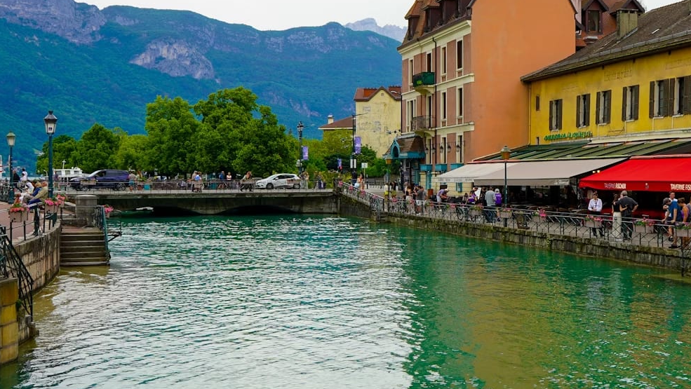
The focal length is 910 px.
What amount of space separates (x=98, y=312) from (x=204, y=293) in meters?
3.78

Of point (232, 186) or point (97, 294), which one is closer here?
point (97, 294)

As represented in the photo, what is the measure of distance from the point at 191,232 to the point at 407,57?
23318 mm

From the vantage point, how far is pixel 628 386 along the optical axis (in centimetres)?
1354

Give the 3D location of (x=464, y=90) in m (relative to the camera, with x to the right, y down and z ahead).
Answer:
(7.13, -6.24, 53.67)

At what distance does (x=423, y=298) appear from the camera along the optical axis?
23192 mm

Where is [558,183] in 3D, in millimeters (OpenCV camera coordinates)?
(8921, -469, 37380)

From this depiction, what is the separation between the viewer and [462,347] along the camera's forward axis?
16.8 meters

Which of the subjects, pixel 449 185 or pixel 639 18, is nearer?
pixel 639 18

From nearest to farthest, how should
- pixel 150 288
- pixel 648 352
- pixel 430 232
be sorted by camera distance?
pixel 648 352 → pixel 150 288 → pixel 430 232

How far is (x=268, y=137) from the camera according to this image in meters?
80.1

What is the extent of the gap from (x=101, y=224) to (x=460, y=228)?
50.9 feet

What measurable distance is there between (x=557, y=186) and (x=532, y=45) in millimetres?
15704

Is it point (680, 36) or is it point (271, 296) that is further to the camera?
point (680, 36)

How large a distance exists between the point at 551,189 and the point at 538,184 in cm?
497

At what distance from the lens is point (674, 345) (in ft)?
53.5

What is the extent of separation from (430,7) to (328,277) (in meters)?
35.4

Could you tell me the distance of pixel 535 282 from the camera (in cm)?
2504

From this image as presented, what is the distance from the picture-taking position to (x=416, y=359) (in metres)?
16.0

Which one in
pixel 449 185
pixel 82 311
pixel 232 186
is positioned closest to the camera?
pixel 82 311

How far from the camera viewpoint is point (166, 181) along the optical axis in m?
72.7

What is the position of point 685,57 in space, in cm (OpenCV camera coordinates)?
(1398, -569, 3602)

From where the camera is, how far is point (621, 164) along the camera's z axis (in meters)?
35.1
